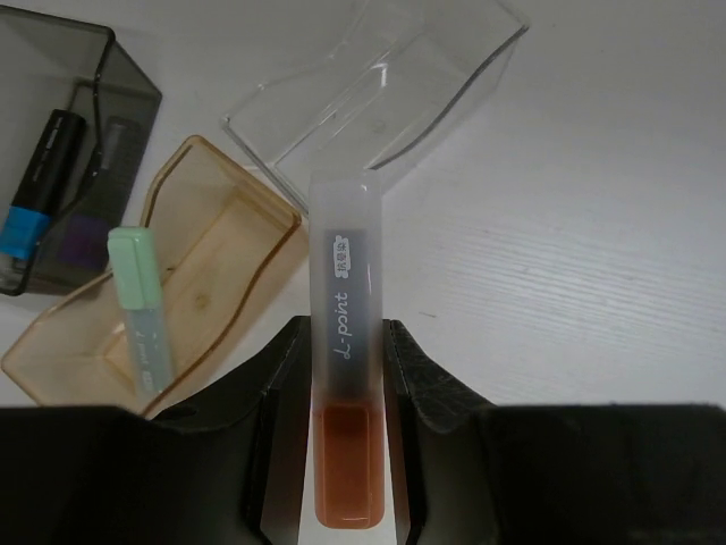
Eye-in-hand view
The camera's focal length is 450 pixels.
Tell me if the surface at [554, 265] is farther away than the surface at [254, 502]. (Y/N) Y
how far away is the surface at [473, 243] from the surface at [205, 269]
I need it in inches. 6.9
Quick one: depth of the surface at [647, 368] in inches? 10.5
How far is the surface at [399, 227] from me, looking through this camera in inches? 11.4
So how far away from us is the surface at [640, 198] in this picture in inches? 11.1
